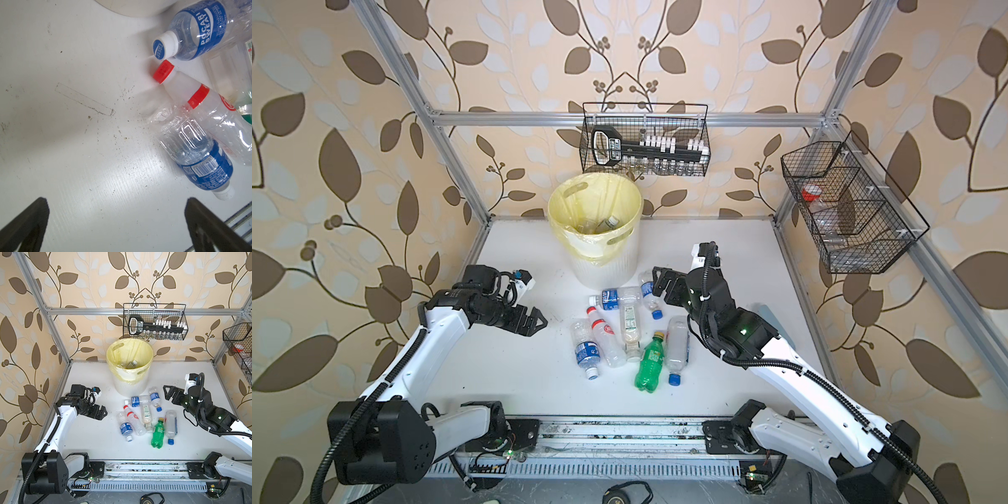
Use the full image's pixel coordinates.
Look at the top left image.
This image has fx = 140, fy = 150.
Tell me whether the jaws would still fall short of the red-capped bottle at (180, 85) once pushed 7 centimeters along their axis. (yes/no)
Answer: Yes.
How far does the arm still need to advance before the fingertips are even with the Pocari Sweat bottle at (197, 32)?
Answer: 14.3 centimeters more.
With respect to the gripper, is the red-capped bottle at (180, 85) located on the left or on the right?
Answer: Right, that's it.
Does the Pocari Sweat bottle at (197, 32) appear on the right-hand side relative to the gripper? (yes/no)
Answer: Yes.
